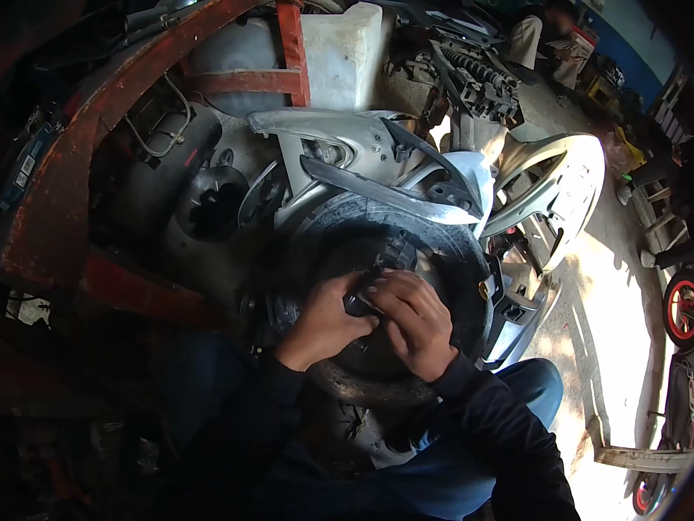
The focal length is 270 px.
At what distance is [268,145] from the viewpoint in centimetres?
91.8

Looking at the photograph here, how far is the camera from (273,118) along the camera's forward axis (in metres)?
0.599

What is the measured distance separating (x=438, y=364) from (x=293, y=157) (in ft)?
1.806

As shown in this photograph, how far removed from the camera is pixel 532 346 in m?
0.740

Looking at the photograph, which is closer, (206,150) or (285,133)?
(285,133)

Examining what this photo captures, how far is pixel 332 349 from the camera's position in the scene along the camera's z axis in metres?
0.272

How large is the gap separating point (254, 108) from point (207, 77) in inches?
9.09

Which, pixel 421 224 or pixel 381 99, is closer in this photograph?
pixel 421 224

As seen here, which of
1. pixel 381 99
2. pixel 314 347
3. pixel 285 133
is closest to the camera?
pixel 314 347

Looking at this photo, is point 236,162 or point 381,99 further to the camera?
point 381,99

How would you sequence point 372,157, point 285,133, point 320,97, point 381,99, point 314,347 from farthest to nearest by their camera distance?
1. point 381,99
2. point 320,97
3. point 372,157
4. point 285,133
5. point 314,347

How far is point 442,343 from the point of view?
26.0cm

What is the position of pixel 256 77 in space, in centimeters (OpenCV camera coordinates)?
(-27.6, -59.3, 67.1)

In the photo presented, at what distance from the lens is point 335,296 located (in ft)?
0.951

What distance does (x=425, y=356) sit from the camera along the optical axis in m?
0.261

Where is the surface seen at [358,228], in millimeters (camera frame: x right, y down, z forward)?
(30, -80, 665)

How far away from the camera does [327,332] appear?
0.876ft

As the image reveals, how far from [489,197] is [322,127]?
48.7 centimetres

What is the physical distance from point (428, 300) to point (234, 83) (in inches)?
35.14

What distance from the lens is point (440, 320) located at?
259mm

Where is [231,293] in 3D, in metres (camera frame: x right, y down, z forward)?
(-0.333, 0.094, 0.718)

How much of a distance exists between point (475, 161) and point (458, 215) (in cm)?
22.1

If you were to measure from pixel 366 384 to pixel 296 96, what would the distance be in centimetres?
85.2
